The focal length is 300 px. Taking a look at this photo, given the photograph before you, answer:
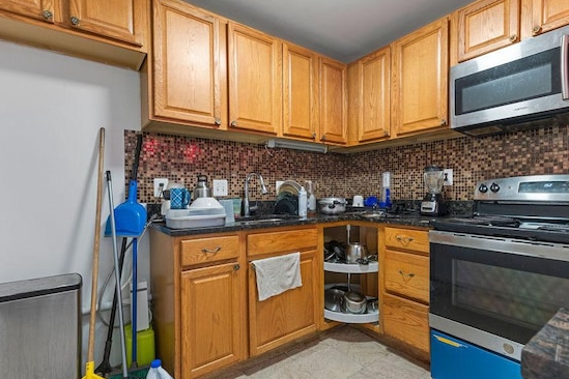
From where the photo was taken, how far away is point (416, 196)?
235 cm

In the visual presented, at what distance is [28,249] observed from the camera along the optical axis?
1633mm

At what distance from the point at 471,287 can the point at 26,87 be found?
2476mm

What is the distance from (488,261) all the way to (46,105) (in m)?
2.38

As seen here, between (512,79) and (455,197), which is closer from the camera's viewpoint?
(512,79)

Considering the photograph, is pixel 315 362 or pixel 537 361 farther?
pixel 315 362

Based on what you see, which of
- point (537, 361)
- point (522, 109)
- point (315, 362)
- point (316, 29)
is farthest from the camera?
point (316, 29)

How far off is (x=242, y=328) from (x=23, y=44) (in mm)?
1888

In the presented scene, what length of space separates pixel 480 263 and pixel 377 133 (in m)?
1.21

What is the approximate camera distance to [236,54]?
1.97 meters

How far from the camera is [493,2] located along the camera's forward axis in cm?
164

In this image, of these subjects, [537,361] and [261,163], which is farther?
[261,163]

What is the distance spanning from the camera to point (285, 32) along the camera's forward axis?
231 cm

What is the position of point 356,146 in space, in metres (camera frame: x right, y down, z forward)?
(0.62, -0.37, 2.59)

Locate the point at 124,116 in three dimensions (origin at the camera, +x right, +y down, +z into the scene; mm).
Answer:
(-968, -444, 1895)

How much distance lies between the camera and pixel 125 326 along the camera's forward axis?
1.82 metres

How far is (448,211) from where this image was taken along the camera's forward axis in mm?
2117

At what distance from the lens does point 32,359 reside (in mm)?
1375

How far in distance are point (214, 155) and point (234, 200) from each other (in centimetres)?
35

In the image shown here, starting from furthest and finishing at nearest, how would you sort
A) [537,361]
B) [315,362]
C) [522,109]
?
[315,362], [522,109], [537,361]

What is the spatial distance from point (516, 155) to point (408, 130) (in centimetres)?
66

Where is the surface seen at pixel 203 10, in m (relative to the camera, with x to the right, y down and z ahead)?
(-0.48, -1.06, 1.83)

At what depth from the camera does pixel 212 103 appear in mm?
1889
